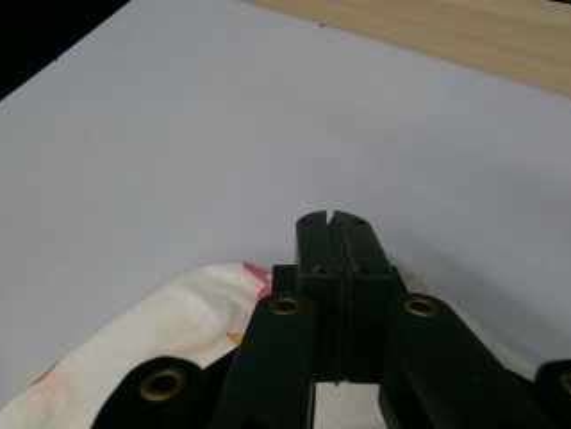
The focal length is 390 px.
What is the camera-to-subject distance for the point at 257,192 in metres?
0.197

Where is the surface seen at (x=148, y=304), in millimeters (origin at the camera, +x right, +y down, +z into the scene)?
(-63, 41, 178)

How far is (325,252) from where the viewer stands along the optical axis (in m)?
0.088

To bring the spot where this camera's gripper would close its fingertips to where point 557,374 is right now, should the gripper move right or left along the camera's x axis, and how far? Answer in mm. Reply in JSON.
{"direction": "right", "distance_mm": 30}

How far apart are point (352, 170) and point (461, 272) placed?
6.9 centimetres

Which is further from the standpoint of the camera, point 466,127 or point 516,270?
point 466,127

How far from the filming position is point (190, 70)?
27.2 cm

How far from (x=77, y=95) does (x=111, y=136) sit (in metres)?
0.071

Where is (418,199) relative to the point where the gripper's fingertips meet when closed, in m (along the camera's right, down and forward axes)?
(0.048, -0.015, 0.057)

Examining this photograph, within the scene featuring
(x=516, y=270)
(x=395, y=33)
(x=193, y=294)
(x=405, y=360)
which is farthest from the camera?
(x=395, y=33)

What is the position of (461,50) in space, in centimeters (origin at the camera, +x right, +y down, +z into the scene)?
(11.1, -10.3, 24.2)

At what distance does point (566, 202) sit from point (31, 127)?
13.32 inches

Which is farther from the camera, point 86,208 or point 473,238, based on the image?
point 86,208

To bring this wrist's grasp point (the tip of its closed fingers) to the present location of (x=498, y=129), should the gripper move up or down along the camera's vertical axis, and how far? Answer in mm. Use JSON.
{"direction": "up", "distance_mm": 48}

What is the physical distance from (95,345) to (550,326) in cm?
18.3

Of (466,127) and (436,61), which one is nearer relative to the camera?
(466,127)

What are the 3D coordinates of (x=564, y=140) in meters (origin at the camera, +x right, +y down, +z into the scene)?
(0.120, -0.032, 0.164)

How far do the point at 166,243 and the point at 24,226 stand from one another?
0.105 meters

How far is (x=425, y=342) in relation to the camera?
62 mm

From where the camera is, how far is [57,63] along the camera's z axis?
13.12 inches

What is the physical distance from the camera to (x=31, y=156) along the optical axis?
0.270m

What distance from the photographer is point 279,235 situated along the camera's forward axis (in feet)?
0.588

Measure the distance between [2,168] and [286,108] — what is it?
20.6 cm

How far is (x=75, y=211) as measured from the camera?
227 mm

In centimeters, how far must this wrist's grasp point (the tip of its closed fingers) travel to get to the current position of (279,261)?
6.2

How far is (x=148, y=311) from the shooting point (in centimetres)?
17.6

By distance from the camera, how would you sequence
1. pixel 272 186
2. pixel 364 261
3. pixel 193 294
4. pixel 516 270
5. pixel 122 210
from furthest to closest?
pixel 122 210
pixel 272 186
pixel 193 294
pixel 516 270
pixel 364 261
